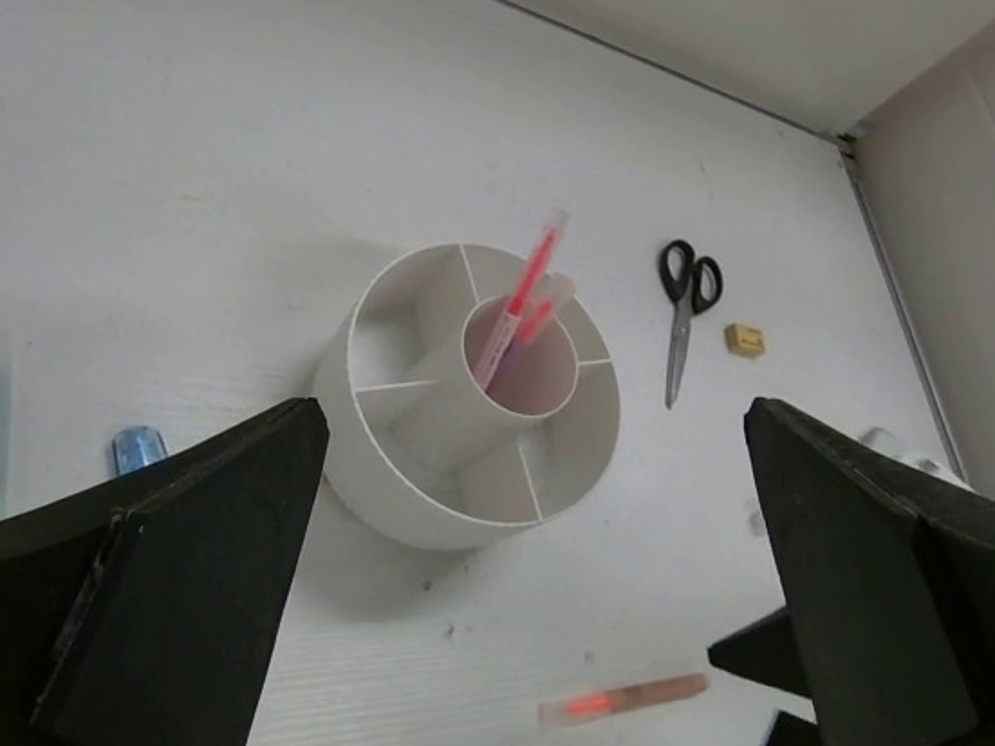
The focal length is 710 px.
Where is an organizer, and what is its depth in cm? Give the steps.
Location: (446, 465)
Edges: (443, 246), (489, 541)
Size in the image = √((489 − 443)² + (541 − 246)²) = 299 px
Real size ≈ 14.8 cm
Distance = focal length × real size ÷ size in the image = 710 × 14.8 ÷ 299 = 35.1 cm
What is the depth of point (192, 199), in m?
0.394
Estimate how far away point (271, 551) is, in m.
0.123
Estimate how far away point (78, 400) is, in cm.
32.4
